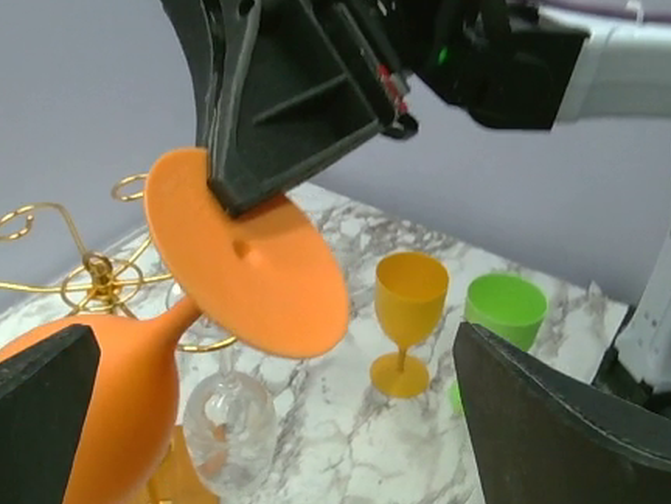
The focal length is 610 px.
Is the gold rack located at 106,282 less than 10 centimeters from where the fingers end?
no

